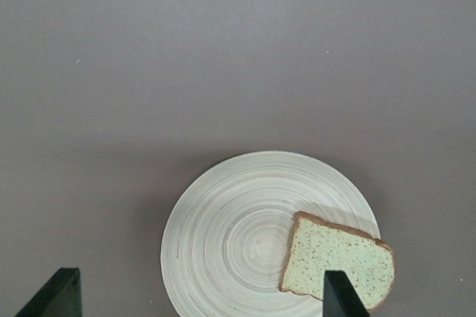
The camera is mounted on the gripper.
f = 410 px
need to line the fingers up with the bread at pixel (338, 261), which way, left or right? right
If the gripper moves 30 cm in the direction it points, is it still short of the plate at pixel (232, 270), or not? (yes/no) yes
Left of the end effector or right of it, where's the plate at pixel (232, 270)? right
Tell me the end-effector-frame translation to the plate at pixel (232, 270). right 1.3 cm, down 18.6 cm, forward 40.7 cm
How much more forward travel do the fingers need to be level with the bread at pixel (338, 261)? roughly 37.3 cm
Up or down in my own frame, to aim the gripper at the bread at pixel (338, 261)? down
